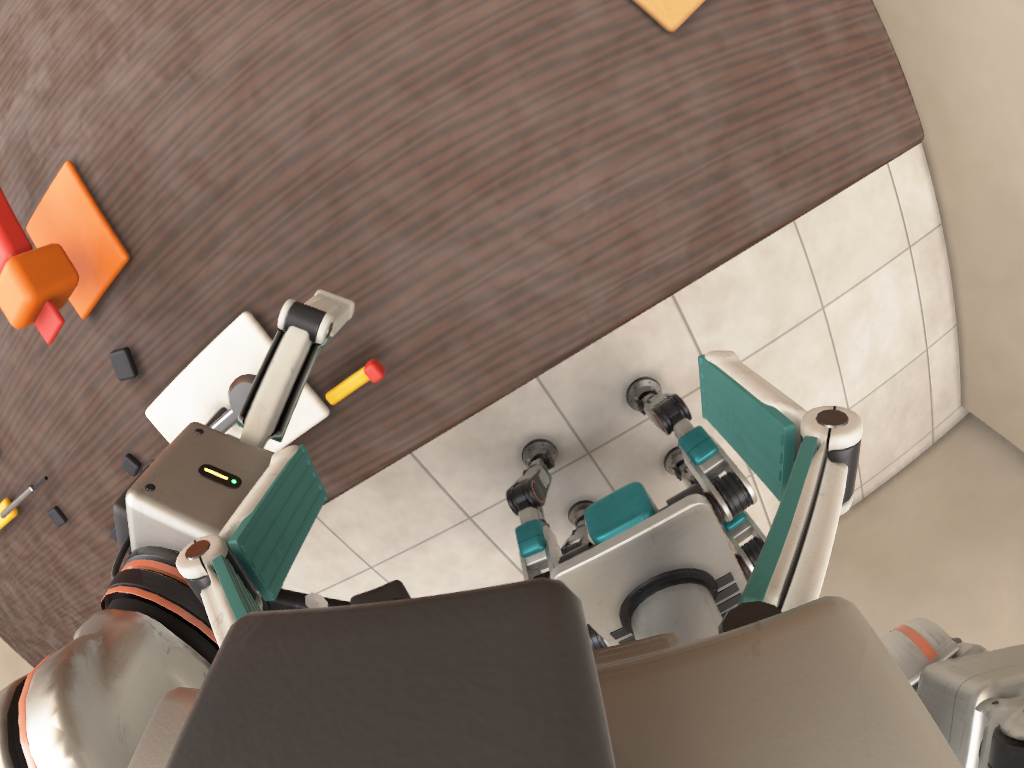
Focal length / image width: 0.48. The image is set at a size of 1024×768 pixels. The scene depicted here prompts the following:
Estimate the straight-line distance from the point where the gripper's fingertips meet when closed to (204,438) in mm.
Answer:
128

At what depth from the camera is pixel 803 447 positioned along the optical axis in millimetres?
100

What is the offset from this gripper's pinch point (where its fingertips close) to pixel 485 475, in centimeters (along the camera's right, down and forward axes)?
(-7.0, 23.8, 118.6)

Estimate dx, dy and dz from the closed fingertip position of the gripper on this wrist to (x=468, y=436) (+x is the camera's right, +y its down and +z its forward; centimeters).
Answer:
(-11.2, 12.3, 113.0)

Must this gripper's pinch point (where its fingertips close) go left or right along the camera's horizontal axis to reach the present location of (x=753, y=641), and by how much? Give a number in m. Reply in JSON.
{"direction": "right", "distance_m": 0.030}

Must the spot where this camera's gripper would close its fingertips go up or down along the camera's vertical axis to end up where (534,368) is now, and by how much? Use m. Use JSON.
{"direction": "up", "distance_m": 0.030}

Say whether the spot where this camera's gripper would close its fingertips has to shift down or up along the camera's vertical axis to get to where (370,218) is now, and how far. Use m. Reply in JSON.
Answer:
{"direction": "up", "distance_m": 0.146}

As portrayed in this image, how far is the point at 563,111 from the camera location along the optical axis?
333mm

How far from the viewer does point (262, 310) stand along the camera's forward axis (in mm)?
383

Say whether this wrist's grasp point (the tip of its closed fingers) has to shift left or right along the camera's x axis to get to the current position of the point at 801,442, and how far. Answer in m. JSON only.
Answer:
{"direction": "right", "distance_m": 0.074}

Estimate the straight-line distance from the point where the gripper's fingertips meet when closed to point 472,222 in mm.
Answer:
242

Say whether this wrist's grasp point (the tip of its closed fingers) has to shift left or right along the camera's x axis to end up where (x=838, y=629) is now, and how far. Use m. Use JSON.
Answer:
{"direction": "right", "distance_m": 0.039}

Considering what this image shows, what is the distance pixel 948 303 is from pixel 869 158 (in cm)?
144.8

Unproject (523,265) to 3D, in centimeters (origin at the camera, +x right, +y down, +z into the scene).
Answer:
(0.9, -9.4, 38.3)

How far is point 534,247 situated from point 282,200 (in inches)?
8.16

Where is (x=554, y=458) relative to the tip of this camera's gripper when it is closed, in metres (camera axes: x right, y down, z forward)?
(0.118, 0.185, 1.149)

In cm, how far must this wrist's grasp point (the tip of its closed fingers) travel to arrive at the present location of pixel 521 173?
25.3

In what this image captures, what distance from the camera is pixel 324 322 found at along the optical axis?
0.228m

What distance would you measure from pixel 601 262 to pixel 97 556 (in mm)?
763

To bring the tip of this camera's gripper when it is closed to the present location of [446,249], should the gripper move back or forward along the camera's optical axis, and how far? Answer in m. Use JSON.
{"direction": "forward", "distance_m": 0.202}
